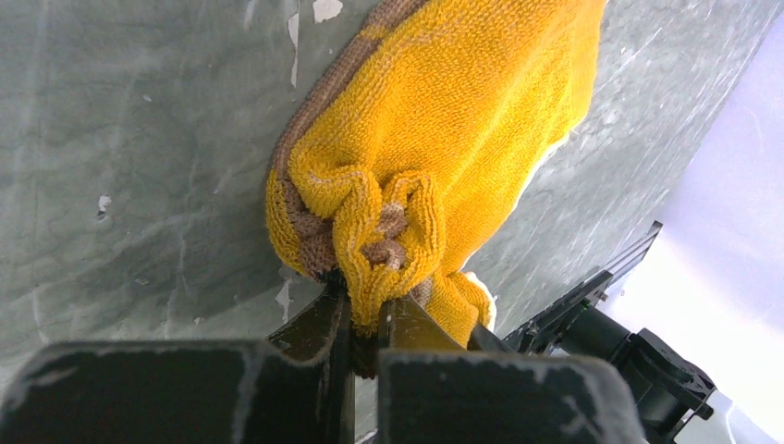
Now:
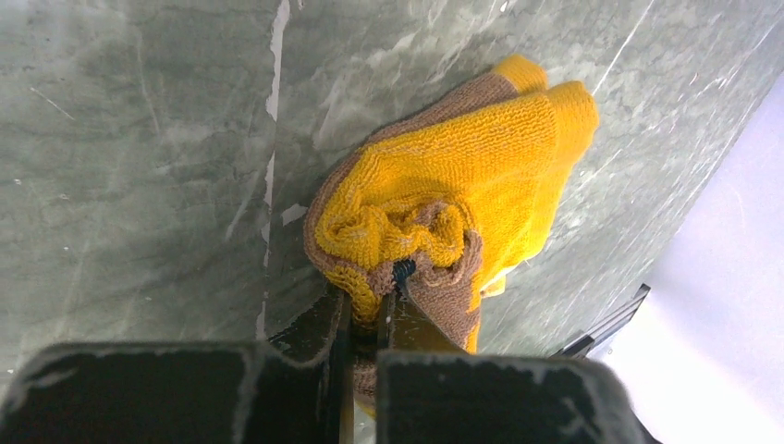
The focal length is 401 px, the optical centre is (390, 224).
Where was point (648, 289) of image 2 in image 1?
[660, 225]
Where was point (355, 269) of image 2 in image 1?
moved
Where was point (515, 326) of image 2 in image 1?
[545, 243]
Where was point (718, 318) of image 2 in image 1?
[735, 248]
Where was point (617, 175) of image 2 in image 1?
[652, 64]
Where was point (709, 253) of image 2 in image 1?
[724, 181]
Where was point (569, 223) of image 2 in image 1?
[605, 117]
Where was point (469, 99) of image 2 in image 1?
out of view
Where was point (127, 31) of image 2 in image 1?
out of view
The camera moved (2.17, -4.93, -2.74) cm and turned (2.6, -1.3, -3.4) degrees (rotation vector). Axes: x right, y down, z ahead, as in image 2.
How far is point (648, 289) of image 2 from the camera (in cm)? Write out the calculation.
In image 1: (660, 225)
Lens distortion: small
Corrected for the turn = (660, 225) rotated by (-2.6, 1.3, 3.4) degrees = (673, 260)
Shift in y = 260 - 289 = -29 px
Pixels from centre = 260 - 224 = 36 px
Depth = (focal length * move down - pixels from centre * move ahead) / shift = (401 * (-4.93) - 36 * (-2.74)) / (-29) = (-1976.93 - (-98.64)) / (-29) = -1878.29 / (-29) = 64.8 cm
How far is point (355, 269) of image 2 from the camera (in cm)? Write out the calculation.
In image 1: it moved, so can't triangulate
Estimated depth: about 11.3 cm
